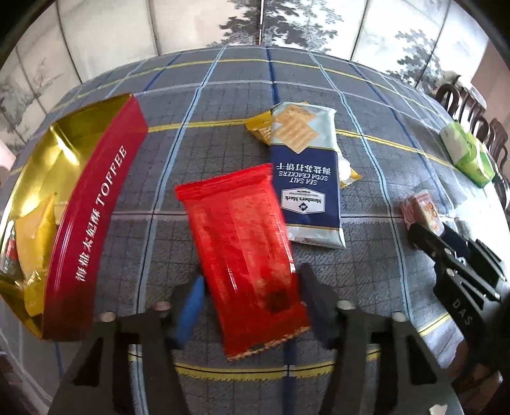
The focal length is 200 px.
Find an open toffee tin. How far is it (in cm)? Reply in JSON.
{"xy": [92, 223], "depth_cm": 11.3}
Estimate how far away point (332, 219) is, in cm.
12.4
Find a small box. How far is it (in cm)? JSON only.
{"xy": [422, 212], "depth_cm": 12.6}
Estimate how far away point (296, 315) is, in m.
0.095
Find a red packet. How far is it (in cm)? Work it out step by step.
Location: (242, 252)
Edge pixels: (203, 273), (291, 251)
Apparent size = √((291 − 203)² + (273 − 251)²) = 91 px
Real size ≈ 4.9 cm
Depth = focal length × real size ÷ apparent size = 200 × 4.9 ÷ 91 = 10.8 cm
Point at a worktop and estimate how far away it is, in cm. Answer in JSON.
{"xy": [223, 112], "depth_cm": 19.9}
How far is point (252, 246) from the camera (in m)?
0.103
